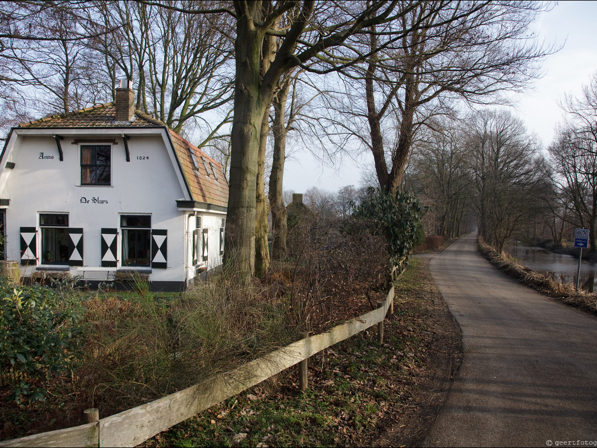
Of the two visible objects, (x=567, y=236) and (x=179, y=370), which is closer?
(x=179, y=370)

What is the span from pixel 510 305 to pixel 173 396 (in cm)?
796

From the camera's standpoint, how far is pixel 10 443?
2.35 meters

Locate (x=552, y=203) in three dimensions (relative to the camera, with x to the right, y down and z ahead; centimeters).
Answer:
(1909, -153, 2892)

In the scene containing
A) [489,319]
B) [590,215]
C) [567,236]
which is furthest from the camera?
[567,236]

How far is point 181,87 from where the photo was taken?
21921 millimetres

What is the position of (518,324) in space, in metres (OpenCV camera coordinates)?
(3.76, 1.72, 6.57)

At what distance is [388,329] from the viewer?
23.1 feet

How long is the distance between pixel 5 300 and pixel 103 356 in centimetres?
115

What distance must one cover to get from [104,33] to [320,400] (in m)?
7.58

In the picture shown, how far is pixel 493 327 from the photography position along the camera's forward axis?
6.86m

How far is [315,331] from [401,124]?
11.7 m

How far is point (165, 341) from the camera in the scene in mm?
4195

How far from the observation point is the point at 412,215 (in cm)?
1254

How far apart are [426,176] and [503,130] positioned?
832 cm

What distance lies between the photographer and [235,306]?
15.6 feet

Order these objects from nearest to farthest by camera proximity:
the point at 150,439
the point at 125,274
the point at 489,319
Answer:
1. the point at 150,439
2. the point at 489,319
3. the point at 125,274

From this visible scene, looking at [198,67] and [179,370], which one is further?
[198,67]

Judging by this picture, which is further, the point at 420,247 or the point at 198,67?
the point at 420,247

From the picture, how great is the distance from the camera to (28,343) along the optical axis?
3157 millimetres

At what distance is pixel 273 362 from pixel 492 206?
3407 cm

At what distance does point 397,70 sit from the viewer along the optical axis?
788 centimetres

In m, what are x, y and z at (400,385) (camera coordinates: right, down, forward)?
(1.27, 2.02, 4.83)
